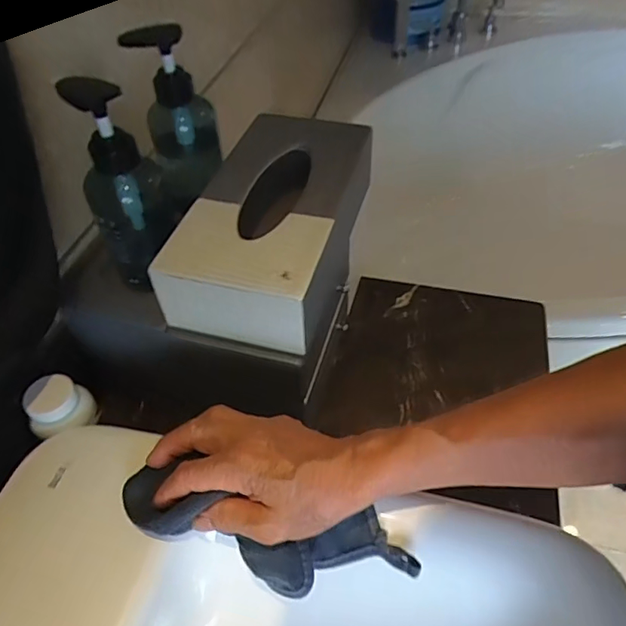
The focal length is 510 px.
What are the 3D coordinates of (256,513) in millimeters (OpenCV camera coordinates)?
(-36, 126, 316)

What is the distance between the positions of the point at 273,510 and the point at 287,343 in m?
0.13

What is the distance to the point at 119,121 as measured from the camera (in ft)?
1.48

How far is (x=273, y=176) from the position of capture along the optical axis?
1.583ft

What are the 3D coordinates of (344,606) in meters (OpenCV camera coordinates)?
(0.021, 0.201, 0.347)

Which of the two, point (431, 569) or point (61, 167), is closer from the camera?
point (431, 569)

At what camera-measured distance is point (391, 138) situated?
1.52 meters

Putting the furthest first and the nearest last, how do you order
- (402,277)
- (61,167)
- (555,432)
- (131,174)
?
(402,277)
(61,167)
(131,174)
(555,432)

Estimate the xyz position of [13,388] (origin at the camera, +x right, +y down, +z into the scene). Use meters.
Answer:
(-0.233, 0.059, 0.393)

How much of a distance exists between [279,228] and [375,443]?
0.18m

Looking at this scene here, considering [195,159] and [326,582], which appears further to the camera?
[195,159]

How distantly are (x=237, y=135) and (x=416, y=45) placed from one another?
66.9 centimetres

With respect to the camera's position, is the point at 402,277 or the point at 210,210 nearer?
the point at 210,210

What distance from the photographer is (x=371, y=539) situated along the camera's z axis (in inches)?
13.58

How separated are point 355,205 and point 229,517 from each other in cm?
35.0

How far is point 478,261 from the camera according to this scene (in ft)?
7.19

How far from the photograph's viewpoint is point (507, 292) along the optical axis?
7.552ft

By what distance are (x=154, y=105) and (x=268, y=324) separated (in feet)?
0.73

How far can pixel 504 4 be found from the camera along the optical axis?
146.4 centimetres

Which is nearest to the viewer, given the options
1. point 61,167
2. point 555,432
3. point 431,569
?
point 555,432

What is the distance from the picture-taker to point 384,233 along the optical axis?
194.6cm

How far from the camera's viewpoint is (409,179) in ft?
5.64

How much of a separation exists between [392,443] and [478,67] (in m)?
1.41
